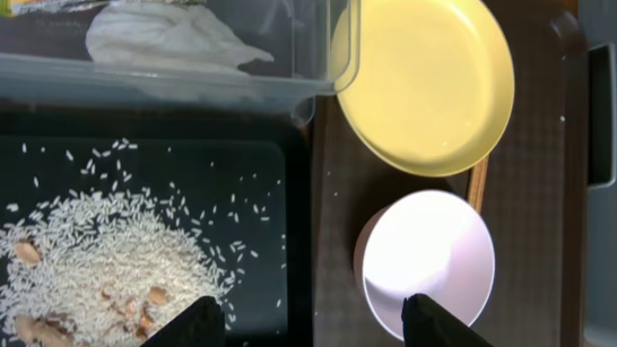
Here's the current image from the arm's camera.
I need to know: is the spot at <274, 100> over 50 cm from the camera?
1) Yes
2) No
-> 2
Range to the spot at <427, 341>?
1) 4 cm
2) 2 cm
3) 8 cm
-> 3
the depth at the spot at <104, 141>?
1) 27 cm
2) 46 cm
-> 1
Give me the range from the camera to the spot at <558, 318>.
1) 20 cm
2) 10 cm
3) 72 cm
4) 38 cm
-> 4
how far is the spot at <104, 141> from the spot at <427, 341> in real life
1) 57 cm
2) 12 cm
3) 124 cm
4) 26 cm
-> 4
